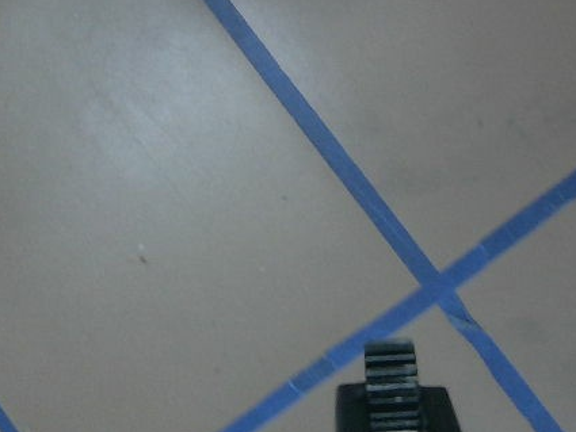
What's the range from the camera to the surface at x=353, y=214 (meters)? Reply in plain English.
The camera sees the surface at x=353, y=214 at a depth of 0.283 m.
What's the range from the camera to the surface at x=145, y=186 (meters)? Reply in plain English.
The camera sees the surface at x=145, y=186 at a depth of 0.315 m.
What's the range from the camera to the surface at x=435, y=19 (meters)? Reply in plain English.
The camera sees the surface at x=435, y=19 at a depth of 0.260 m.
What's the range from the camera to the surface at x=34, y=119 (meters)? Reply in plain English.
The camera sees the surface at x=34, y=119 at a depth of 0.331 m.
